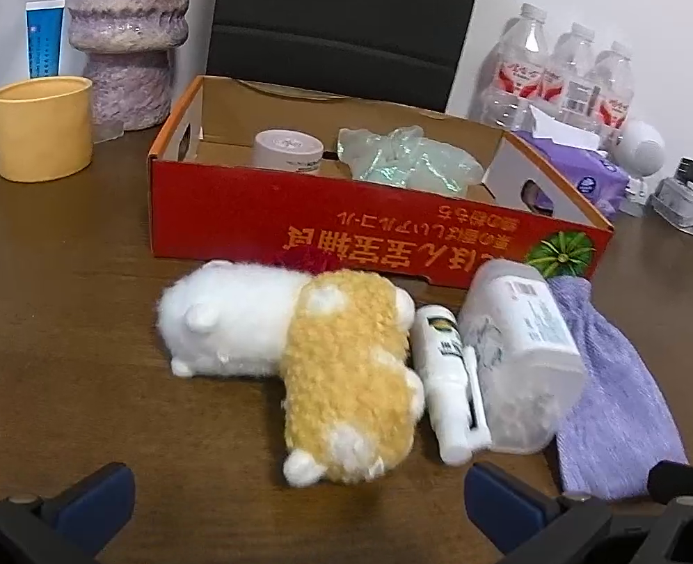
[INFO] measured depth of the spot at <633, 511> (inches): 9.0
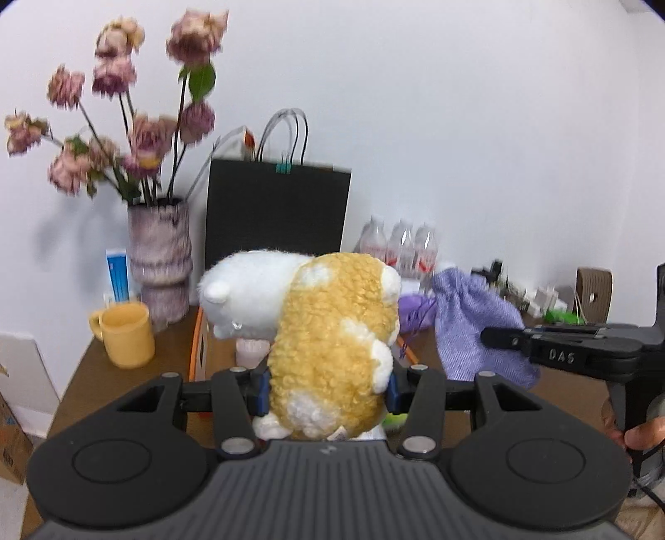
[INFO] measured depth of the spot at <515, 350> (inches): 8.7
